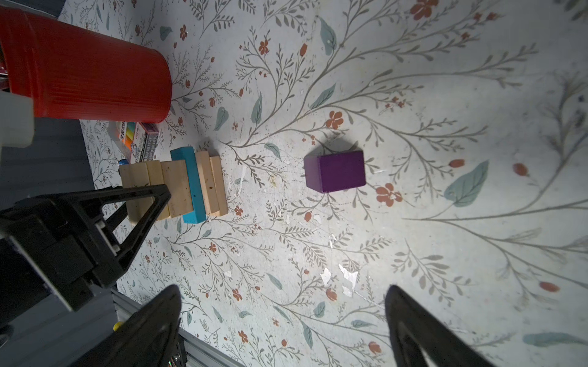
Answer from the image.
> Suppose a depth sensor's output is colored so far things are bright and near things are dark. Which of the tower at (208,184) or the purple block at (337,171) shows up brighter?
the tower
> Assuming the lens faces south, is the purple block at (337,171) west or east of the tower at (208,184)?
west
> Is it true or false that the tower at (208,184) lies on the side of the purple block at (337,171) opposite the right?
true
